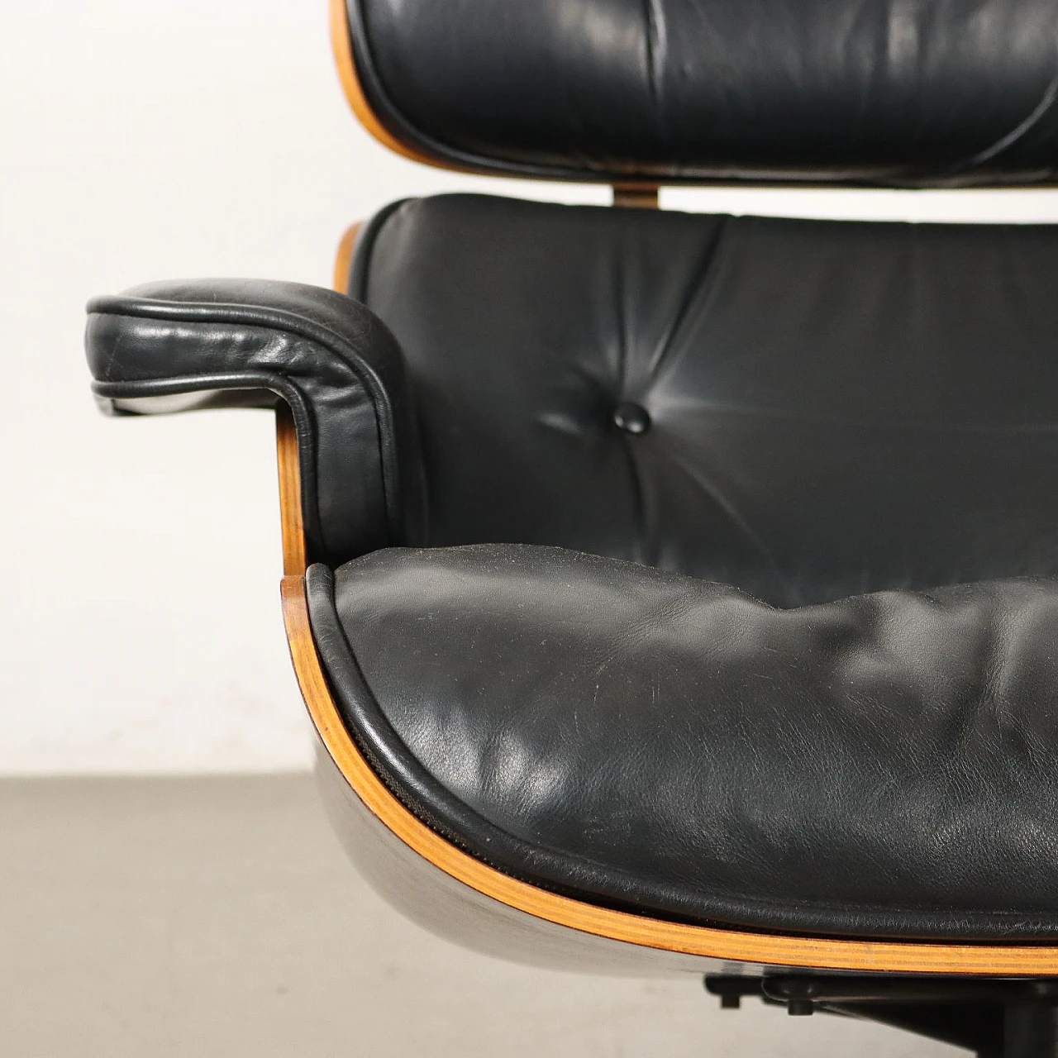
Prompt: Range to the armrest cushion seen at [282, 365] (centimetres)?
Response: I'd estimate 80.2cm.

